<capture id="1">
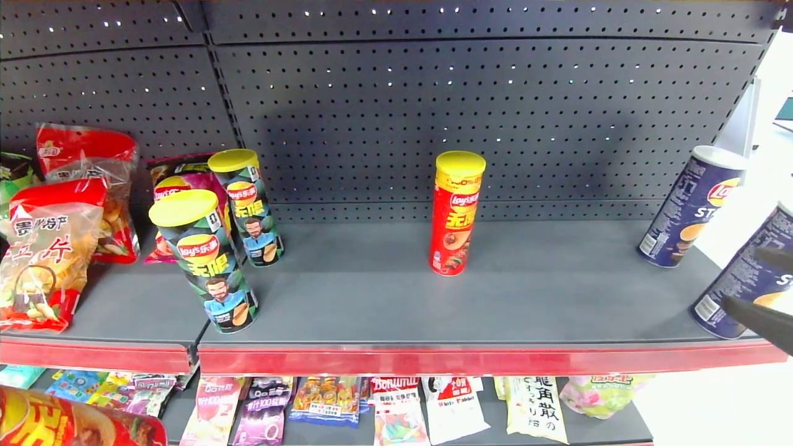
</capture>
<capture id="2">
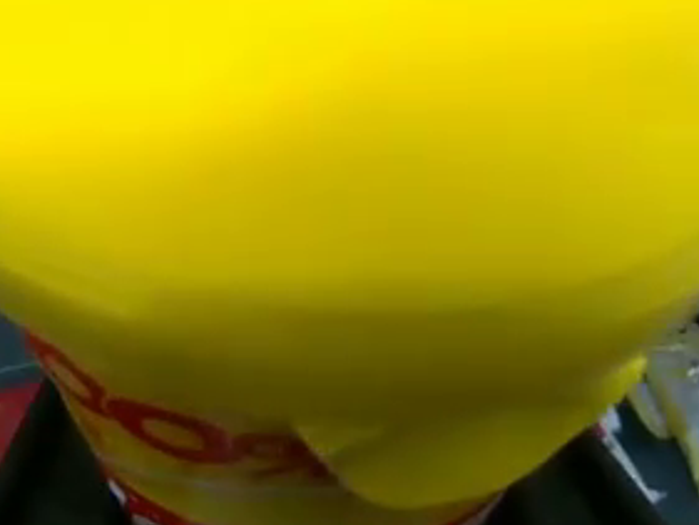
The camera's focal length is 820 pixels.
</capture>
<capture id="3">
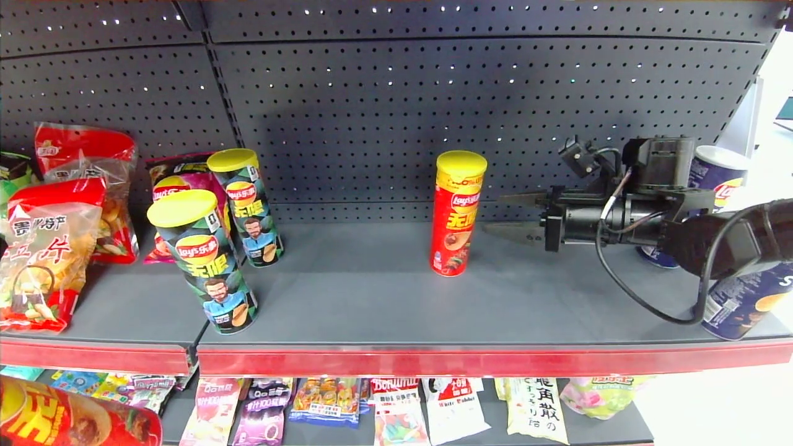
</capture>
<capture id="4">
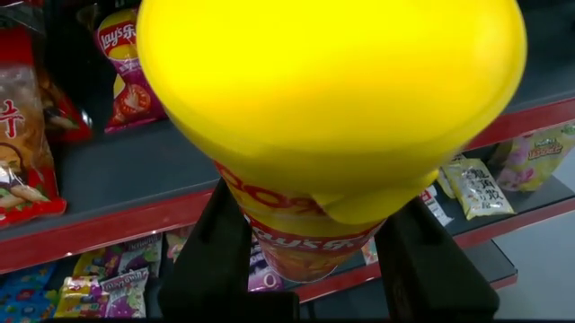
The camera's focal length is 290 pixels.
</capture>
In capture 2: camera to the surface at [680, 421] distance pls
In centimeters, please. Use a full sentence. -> The surface at [680, 421] lies at roughly 86.7 centimetres from the camera.
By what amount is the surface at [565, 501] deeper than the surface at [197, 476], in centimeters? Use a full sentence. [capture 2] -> The surface at [565, 501] sits deeper in the scene than the surface at [197, 476], by 2.7 centimetres.
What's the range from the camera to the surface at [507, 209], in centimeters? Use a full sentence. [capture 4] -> Seen from the camera, the surface at [507, 209] lies at a depth of 77.8 centimetres.
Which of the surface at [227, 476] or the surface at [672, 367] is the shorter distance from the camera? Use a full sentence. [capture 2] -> For the surface at [227, 476] versus the surface at [672, 367], closer to the camera is the surface at [227, 476].
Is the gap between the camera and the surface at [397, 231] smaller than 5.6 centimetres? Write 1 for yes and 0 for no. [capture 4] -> 0
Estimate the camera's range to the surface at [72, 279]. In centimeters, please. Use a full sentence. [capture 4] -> The distance between the lens and the surface at [72, 279] is 71.0 centimetres.
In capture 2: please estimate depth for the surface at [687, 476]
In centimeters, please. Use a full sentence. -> Seen from the camera, the surface at [687, 476] lies at a depth of 83.8 centimetres.
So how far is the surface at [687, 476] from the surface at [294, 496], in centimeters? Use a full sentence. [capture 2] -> distance from the surface at [687, 476] to the surface at [294, 496] is roughly 86.7 centimetres
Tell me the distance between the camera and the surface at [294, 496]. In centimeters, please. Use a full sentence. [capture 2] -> Measured from the camera, the surface at [294, 496] is 6.3 centimetres away.
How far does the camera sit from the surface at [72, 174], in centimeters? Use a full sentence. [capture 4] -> The image puts the surface at [72, 174] at a depth of 40.0 centimetres.
